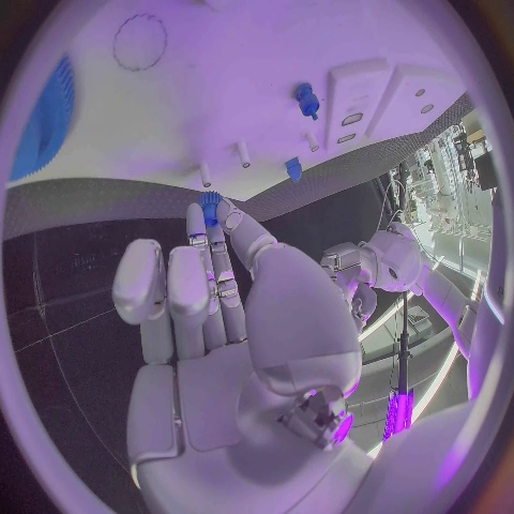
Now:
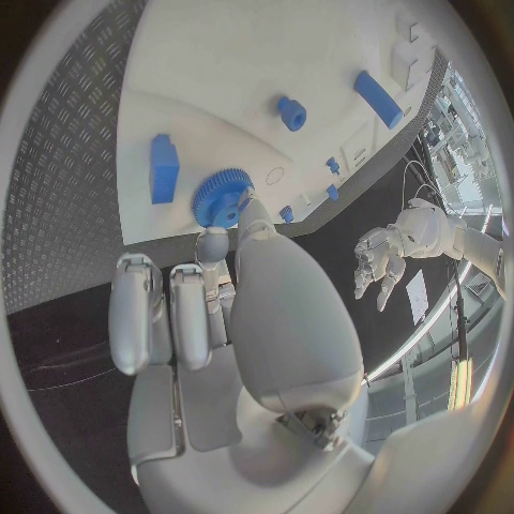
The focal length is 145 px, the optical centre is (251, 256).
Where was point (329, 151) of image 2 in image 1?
[305, 60]
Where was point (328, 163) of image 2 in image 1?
[297, 93]
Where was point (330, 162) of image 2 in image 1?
[302, 92]
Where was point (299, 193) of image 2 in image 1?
[232, 138]
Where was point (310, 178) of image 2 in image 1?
[255, 109]
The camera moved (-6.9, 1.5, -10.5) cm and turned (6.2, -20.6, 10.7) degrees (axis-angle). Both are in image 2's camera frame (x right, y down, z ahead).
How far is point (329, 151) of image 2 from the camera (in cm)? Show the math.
Same point in image 1: (305, 60)
Lens distortion: too large to triangulate
Depth ≈ 15.6 cm
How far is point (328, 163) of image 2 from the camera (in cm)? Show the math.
Same point in image 1: (297, 93)
Lens distortion: too large to triangulate
Depth ≈ 17.8 cm
